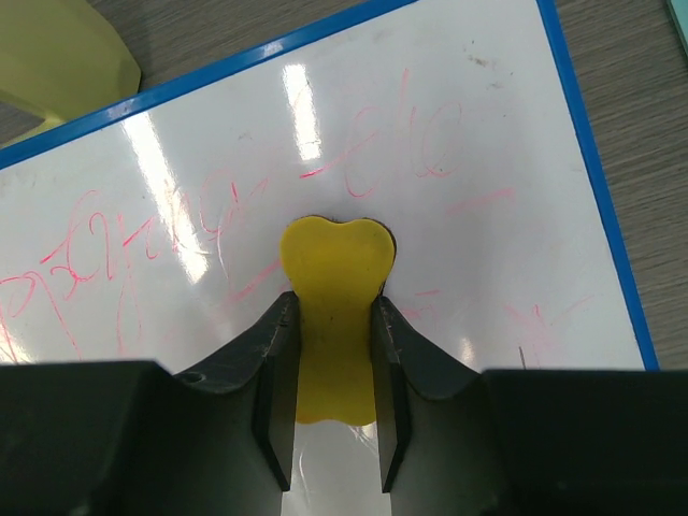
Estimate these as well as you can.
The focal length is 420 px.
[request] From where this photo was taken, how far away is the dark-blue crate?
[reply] dark-blue crate not found
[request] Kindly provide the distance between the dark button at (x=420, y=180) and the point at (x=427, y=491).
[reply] no dark button in this image
[request] Give a pixel on the yellow eraser, and its distance along the optical axis in m.
[reply] (x=335, y=253), 0.130 metres
